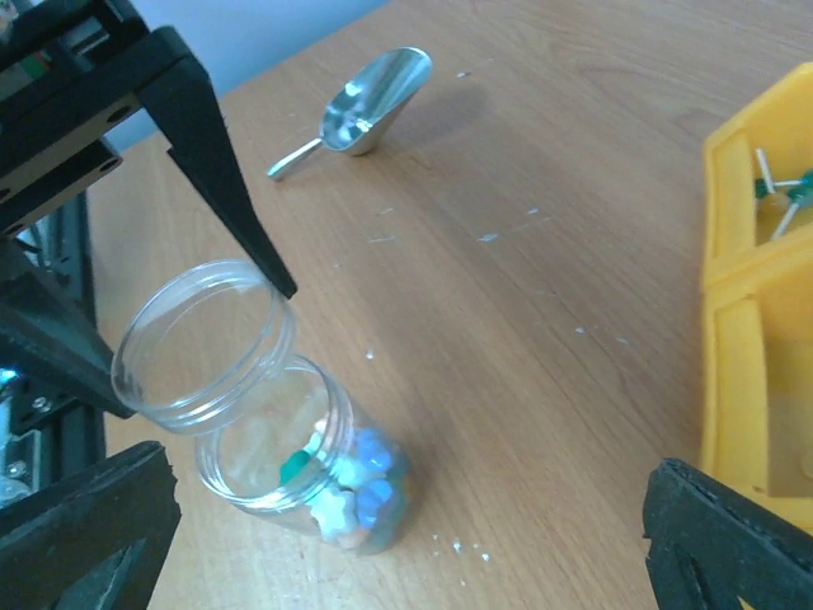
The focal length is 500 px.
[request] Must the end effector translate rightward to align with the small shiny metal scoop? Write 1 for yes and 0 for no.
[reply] 0
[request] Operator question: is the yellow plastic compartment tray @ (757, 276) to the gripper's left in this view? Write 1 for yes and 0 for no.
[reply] 0
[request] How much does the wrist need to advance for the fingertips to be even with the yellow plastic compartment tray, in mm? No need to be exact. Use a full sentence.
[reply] The fingertips would draw even with the yellow plastic compartment tray after a forward move of 150 mm.
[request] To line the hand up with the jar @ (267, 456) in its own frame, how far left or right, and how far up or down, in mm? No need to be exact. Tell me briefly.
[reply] You'd move 58 mm to the left and 69 mm down.
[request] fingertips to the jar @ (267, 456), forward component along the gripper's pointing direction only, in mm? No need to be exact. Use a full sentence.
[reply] The forward offset of the jar from the gripper's fingertips along the gripper's axis is 80 mm.
